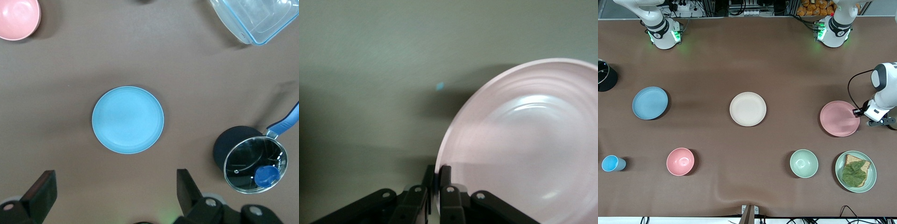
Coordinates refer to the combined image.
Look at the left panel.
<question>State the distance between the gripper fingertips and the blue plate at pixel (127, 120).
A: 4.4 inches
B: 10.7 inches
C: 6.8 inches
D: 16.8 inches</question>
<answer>D: 16.8 inches</answer>
